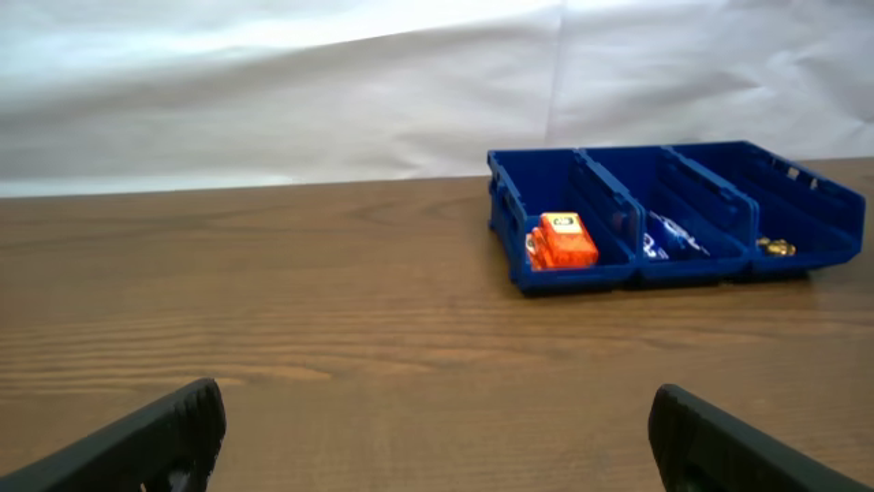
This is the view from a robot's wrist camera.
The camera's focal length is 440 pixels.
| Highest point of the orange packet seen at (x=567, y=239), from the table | 53 mm |
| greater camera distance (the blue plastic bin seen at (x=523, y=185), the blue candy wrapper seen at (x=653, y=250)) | The blue plastic bin |
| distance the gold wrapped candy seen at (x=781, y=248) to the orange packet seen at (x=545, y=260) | 238 mm |
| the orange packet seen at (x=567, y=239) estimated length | 56 mm |
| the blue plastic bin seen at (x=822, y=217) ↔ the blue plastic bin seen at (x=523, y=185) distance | 269 mm |
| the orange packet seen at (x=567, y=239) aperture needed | 39 mm |
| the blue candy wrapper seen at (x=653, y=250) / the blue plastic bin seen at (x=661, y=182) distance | 104 mm |
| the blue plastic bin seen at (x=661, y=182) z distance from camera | 472 mm |
